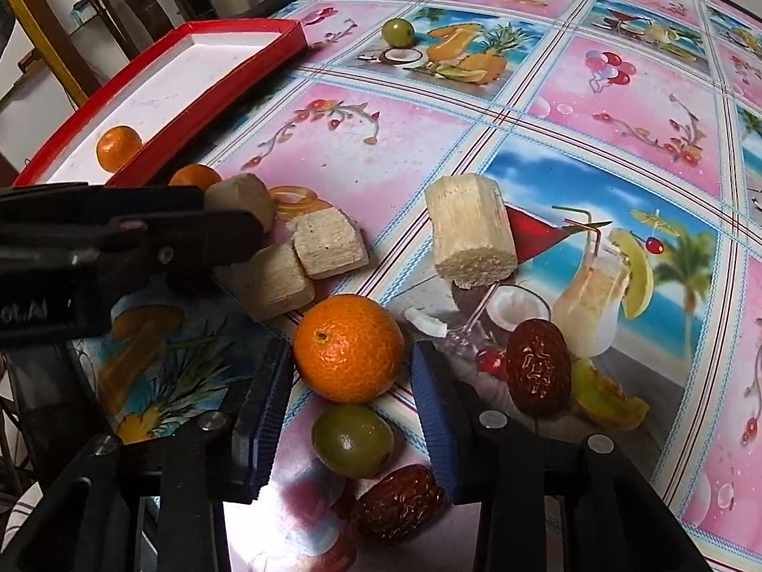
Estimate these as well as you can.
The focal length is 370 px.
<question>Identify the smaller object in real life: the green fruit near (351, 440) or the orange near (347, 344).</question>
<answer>The green fruit</answer>
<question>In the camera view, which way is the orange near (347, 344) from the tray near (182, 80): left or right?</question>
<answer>Right</answer>
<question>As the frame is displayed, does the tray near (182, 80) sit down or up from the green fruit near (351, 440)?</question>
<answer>Up</answer>
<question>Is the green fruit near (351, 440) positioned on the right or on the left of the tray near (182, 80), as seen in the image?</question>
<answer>Right</answer>
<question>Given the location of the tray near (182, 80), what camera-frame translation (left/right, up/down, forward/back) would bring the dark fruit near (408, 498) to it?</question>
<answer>18.0cm left, then 23.9cm up, then 22.1cm forward</answer>
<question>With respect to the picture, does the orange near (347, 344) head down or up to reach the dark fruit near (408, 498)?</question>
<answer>Down</answer>
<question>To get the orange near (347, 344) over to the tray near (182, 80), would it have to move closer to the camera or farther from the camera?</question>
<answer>Farther</answer>
